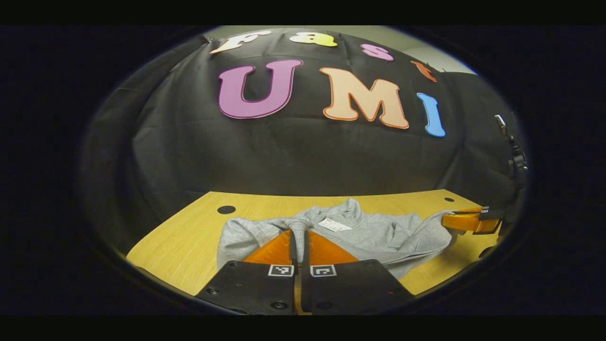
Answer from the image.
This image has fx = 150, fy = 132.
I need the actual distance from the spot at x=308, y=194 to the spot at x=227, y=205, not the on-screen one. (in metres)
0.277 m.
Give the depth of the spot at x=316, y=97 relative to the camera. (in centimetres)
42.3 cm.
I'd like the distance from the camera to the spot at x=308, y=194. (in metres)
0.529 m.
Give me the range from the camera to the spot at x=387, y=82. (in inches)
16.1 in.
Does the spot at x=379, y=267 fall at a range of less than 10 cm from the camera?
Yes.
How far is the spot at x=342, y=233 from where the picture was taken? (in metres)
0.280 m.
